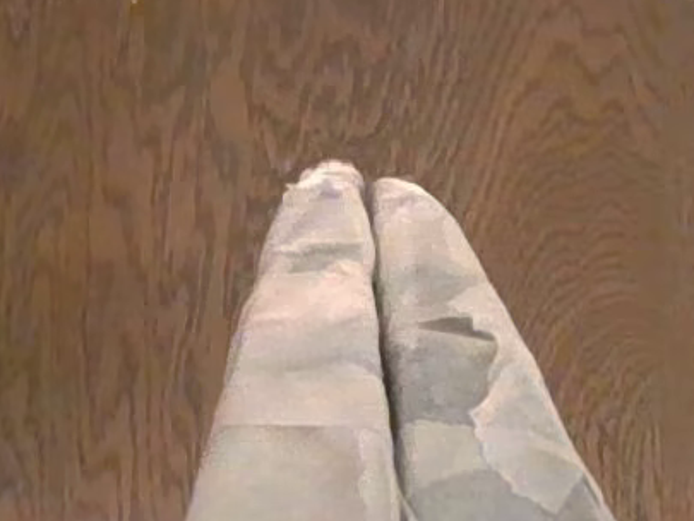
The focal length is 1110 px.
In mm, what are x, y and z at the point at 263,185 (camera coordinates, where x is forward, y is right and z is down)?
(667, -52, -45)

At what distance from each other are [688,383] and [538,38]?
0.769ft

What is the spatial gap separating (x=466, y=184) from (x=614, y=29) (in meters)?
0.15

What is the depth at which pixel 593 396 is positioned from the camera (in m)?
0.68

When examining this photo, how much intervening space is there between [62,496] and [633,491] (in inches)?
13.24

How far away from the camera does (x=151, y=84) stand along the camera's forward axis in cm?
68.4

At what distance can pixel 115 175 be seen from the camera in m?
0.67

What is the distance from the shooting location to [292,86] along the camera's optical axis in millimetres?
694

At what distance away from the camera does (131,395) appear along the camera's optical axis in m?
0.64

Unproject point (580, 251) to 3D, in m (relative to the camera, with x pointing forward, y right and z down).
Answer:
(0.693, 0.142, -0.006)

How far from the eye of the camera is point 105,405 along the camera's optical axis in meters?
0.64

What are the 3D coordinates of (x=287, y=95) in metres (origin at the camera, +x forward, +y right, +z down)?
(0.692, -0.039, -0.103)

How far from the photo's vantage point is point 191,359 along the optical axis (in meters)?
0.65

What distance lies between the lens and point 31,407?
0.63 metres

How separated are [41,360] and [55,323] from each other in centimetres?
2.4

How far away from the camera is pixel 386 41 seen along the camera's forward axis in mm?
707
